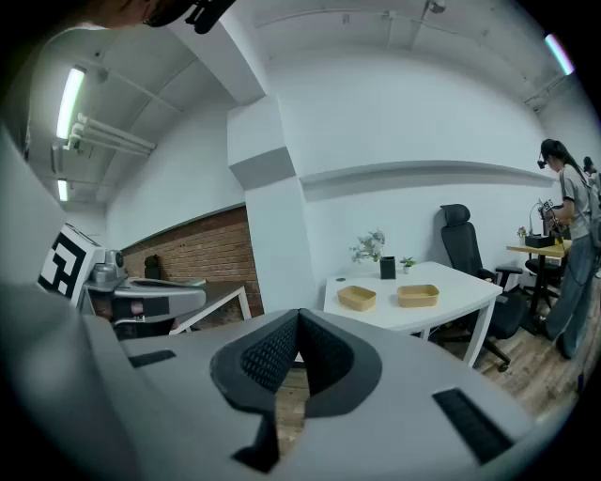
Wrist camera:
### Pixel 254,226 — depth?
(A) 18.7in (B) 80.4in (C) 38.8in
C

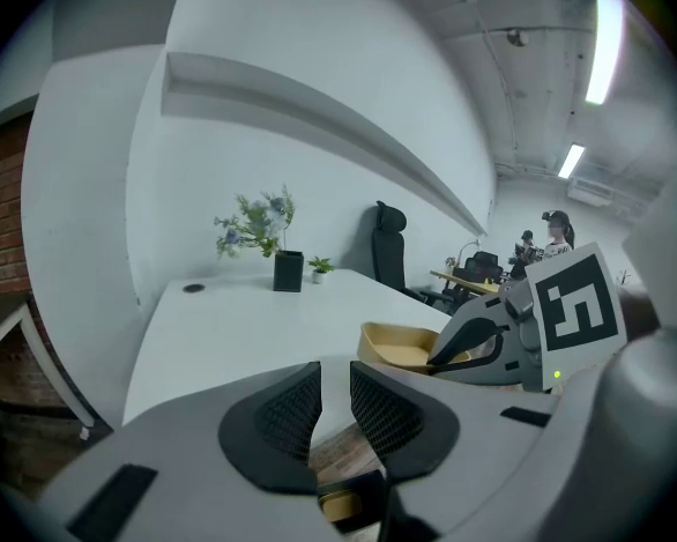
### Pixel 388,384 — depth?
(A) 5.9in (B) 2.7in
B

